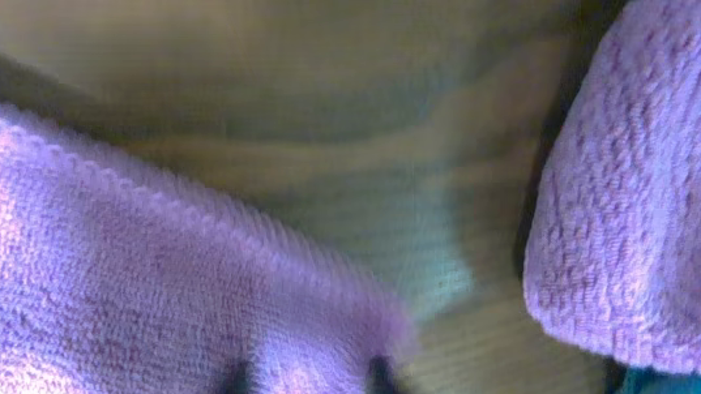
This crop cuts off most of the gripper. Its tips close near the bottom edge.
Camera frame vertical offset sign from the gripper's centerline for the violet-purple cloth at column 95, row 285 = Up
